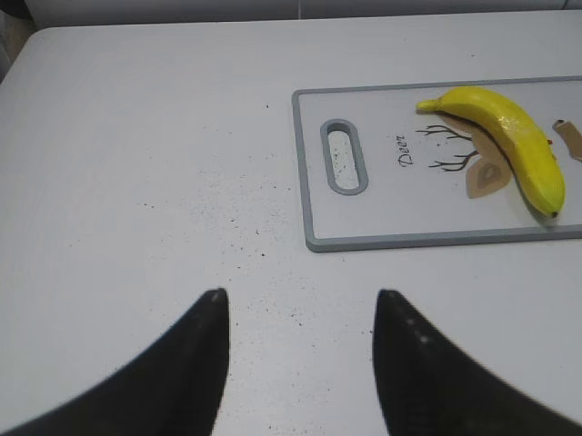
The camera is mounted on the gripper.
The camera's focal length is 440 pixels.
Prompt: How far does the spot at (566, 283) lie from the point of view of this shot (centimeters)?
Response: 36.7

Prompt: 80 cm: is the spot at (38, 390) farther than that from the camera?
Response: No.

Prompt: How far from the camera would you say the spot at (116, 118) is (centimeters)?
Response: 50.5

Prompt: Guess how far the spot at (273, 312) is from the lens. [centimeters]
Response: 35.4

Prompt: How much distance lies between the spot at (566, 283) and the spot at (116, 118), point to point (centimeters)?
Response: 47.2

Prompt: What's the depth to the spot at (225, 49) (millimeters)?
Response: 591

